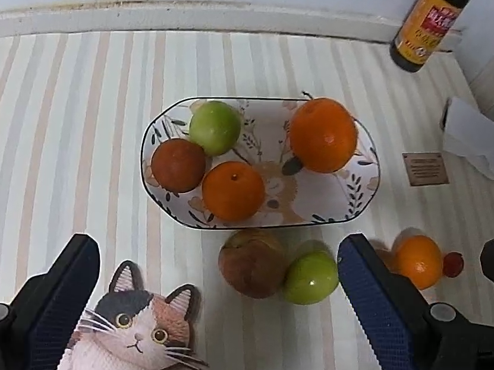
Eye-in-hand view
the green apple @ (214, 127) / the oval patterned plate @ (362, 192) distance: 0.185 m.
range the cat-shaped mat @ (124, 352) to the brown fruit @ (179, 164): 0.197 m.
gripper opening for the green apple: 0.054 m.
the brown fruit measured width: 0.054 m.
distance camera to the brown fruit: 0.347 m.
